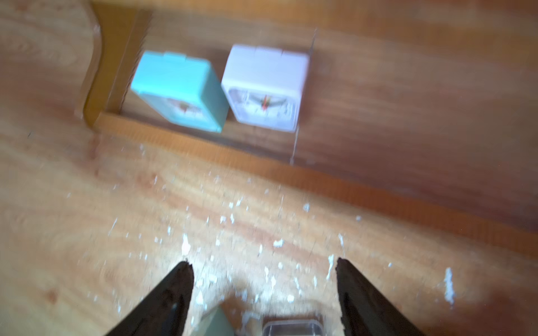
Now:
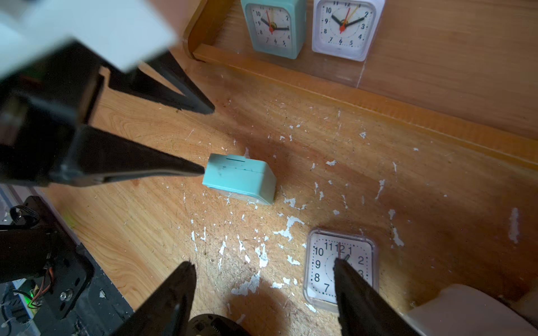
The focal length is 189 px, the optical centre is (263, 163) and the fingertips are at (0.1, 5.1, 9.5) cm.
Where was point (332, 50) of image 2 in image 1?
[259, 121]
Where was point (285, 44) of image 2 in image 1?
[204, 120]
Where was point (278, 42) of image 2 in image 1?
[195, 117]
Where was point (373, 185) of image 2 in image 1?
[322, 263]
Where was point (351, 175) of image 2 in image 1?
[300, 255]
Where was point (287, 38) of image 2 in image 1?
[203, 116]
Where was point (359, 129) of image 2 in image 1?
[302, 202]
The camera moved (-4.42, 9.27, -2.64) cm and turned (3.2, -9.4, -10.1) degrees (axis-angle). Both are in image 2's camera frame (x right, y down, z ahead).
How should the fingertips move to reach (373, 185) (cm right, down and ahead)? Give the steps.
Match in image 1: (322, 263)
Lens distortion: small
Without the rotation = (322, 263) rotated by (-3.2, 9.4, 10.1) degrees = (339, 296)
Shift in y = 296 − 185 = 111 px
Pixels from centre = 296 − 163 = 133 px
Depth = (focal length × move down − pixels from centre × move ahead) / shift = (189 × 9.27 − 133 × (-2.64)) / 111 = (1752.03 − (-351.12)) / 111 = 2103.15 / 111 = 18.9 cm
Right of the camera = (x − centre x) × depth / focal length = (373 − 263) × 18.9 / 189 = 11.0 cm
Down from the camera = (y − centre y) × depth / focal length = (185 − 163) × 18.9 / 189 = 2.2 cm
Offset = (right, down, depth) − fingertips = (11.0, 2.2, 18.9) − (0.1, 5.1, 9.5) = (10.9, -2.9, 9.4) cm
Is that point where the fingertips would close? no
